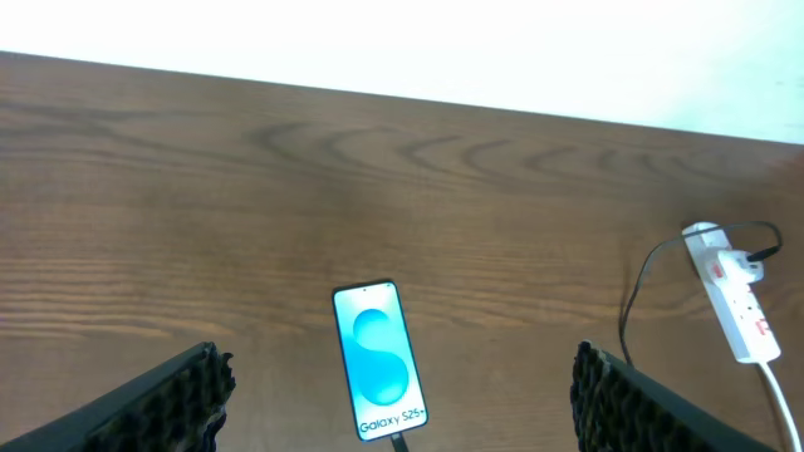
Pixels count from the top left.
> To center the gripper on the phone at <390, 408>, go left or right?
Left.
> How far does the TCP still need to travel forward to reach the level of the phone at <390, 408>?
22.3 cm.
